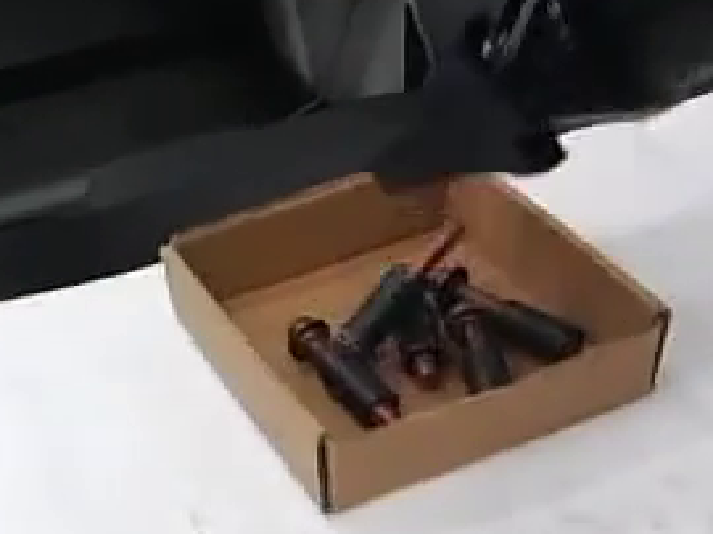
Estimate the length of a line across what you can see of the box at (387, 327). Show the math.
Actual size ~ 16.0 cm
Endpoints: (227, 385), (598, 251)
Size in the image = sqrt((598 - 227)**2 + (385 - 251)**2) = 394 px
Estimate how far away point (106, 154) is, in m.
2.23
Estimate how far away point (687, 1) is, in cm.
37.6
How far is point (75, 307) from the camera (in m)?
0.61
